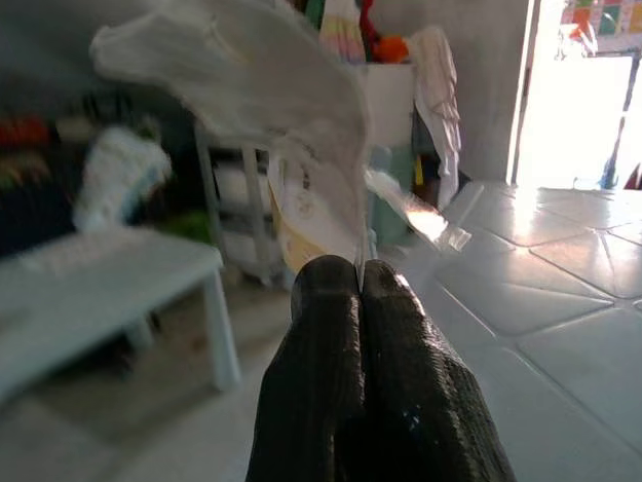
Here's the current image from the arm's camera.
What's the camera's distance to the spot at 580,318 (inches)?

Around 12 in

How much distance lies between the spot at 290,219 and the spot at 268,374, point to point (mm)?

Around 82 mm

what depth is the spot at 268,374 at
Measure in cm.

Around 7 cm

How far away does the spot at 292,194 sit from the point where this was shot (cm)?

Around 14 cm

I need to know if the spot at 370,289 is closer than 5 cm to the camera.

No

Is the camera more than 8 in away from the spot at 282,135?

No

